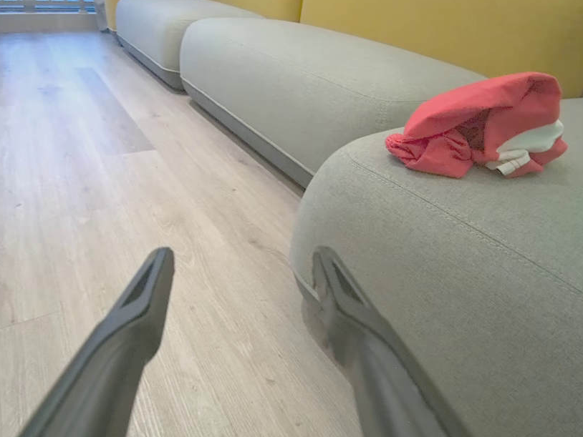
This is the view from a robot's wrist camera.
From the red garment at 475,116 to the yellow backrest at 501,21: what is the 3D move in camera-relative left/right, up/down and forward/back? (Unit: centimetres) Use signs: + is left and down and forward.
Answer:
-45.2, -43.6, 56.7
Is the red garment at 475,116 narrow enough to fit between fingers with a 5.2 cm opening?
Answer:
No
